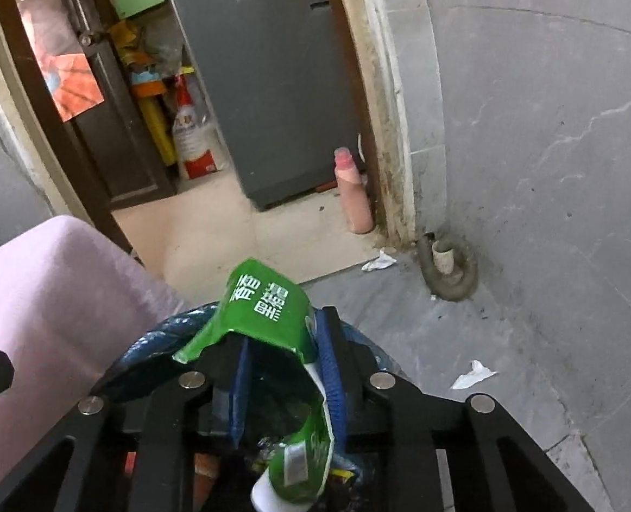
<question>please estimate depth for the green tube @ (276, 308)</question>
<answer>Its depth is about 11.1 centimetres.</answer>
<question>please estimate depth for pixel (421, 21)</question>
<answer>Its depth is about 48.3 centimetres.</answer>
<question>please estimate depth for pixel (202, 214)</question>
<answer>Its depth is about 120.3 centimetres.</answer>
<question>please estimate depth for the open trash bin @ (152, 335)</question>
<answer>Its depth is about 28.0 centimetres.</answer>
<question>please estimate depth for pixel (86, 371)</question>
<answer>Its depth is about 21.7 centimetres.</answer>
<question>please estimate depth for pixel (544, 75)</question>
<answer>Its depth is about 30.9 centimetres.</answer>
